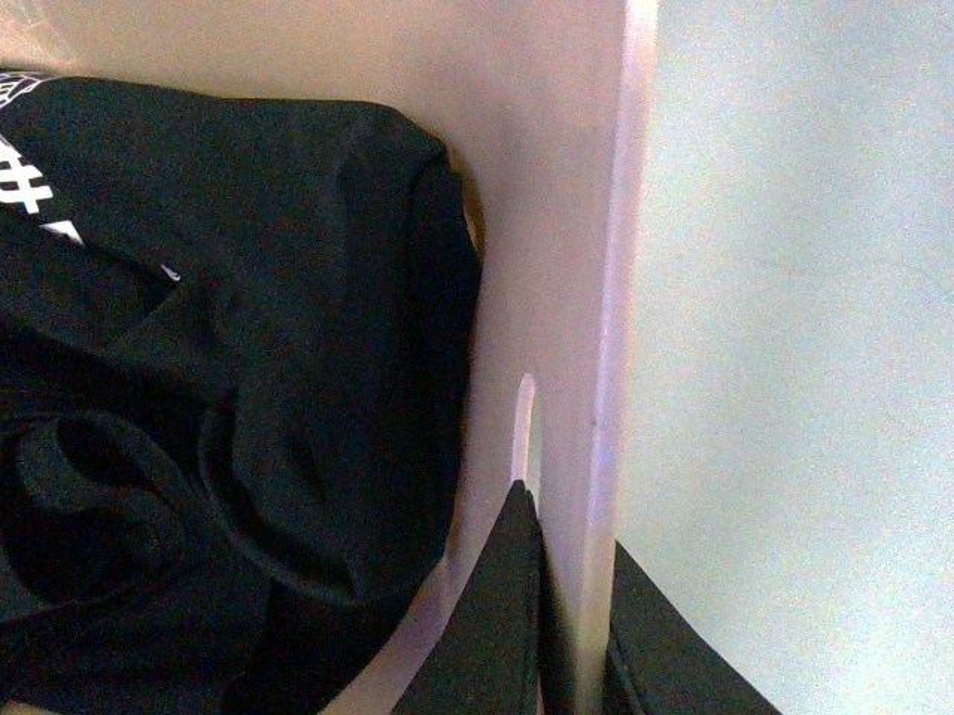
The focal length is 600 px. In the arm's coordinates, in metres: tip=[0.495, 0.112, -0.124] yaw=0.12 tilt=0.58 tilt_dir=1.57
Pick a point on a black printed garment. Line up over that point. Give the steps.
Black printed garment: pixel (240, 279)
Where the gripper would land: (472, 441)
Error right in the image ≈ -0.086 m
Error up in the image ≈ 0.058 m
Image right, in the arm's axes = (cos(yaw), sin(yaw)) = (cos(0.12), sin(0.12)) = (0.993, 0.120)
Image up, in the arm's axes = (-sin(yaw), cos(yaw)) = (-0.120, 0.993)
Move = error right × image right + error up × image up = -0.086 × (0.993, 0.120) + 0.058 × (-0.120, 0.993) = (-0.092, 0.047) m
New position = tip + move = (0.495, 0.112) + (-0.092, 0.047) = (0.403, 0.159) m
Distance to move = √((-0.092)² + 0.047²) = 0.103 m
Lined up to begin with (within 0.02 m)? 0.103 ≥ 0.02, so no
